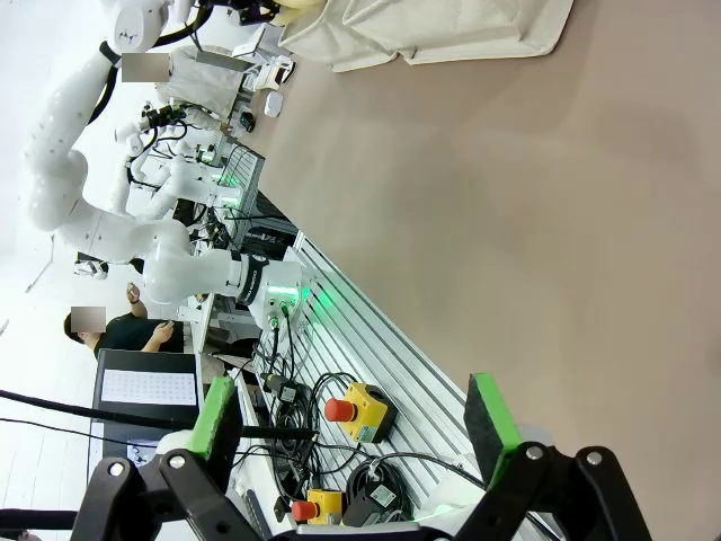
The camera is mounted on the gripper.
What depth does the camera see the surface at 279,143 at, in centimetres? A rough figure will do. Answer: It's about 101 centimetres away.
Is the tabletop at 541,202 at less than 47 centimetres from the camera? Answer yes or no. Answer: yes
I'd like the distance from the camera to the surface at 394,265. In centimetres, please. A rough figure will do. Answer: 47 centimetres from the camera.
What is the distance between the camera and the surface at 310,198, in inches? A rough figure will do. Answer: Roughly 29 inches.
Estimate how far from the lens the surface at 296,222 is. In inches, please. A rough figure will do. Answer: Maybe 30 inches.
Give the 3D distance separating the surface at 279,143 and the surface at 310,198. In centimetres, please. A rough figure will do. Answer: Approximately 36 centimetres.
